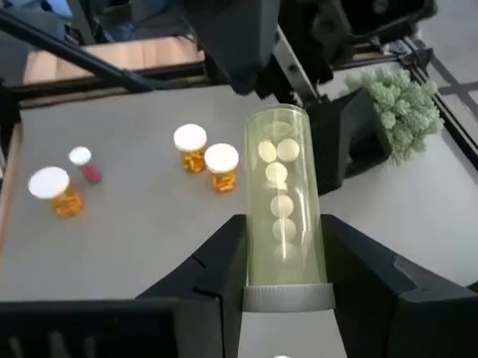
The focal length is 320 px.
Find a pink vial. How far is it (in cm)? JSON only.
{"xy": [79, 154], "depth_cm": 43.9}
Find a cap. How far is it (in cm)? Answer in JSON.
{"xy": [48, 183], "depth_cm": 40.7}
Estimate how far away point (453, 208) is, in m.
0.48
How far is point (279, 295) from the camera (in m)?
0.08
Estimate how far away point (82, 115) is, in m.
0.55
